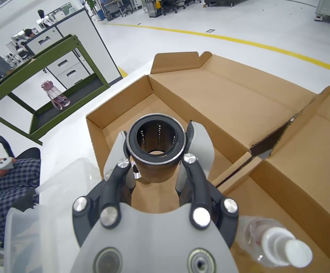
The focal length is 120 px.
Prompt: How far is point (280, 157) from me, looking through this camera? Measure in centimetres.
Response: I'd say 14.9 cm.

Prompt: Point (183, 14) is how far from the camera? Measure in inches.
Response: 116.4 in.

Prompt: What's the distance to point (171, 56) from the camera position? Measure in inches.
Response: Its depth is about 13.9 in.

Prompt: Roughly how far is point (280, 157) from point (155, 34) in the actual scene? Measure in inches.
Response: Straight line: 127.0 in.

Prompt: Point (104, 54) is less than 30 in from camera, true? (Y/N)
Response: N.

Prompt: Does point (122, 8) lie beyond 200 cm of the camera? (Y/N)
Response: Y.

